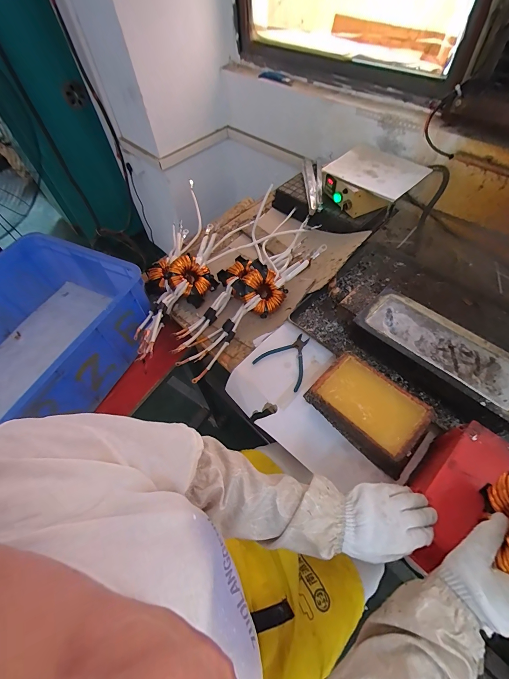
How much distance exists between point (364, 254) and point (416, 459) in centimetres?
57.4

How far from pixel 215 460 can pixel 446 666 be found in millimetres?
319

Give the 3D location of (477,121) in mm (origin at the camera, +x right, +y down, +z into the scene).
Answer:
(583, -571, 787)

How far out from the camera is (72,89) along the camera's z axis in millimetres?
1562

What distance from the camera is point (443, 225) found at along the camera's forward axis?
0.951 meters

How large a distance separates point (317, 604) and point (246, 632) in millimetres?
314

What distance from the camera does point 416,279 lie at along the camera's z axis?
2.706 feet

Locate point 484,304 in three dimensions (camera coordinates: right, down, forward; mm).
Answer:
(576, -87, 756)

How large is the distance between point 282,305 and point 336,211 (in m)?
0.391

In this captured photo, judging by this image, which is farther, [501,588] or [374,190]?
[374,190]

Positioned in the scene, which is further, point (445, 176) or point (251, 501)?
point (445, 176)

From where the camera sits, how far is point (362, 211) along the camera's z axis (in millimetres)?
917

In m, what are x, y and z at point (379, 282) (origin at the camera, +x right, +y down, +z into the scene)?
(0.346, -0.157, 0.835)

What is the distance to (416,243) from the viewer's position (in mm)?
929

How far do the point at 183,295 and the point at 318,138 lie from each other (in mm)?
843

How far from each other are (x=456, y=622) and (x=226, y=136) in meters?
1.678

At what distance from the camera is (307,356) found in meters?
0.722

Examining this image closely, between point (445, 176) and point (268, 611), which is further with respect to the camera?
point (445, 176)

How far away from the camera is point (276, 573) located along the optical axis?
19.99 inches

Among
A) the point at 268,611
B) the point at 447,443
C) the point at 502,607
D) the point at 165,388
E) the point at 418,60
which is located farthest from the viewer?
the point at 165,388

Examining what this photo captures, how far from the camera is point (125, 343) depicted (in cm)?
79.1

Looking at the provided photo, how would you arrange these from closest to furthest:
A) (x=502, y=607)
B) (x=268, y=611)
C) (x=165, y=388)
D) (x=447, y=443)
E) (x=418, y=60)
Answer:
(x=502, y=607) < (x=268, y=611) < (x=447, y=443) < (x=418, y=60) < (x=165, y=388)

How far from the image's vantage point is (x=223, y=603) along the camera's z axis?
0.887 ft
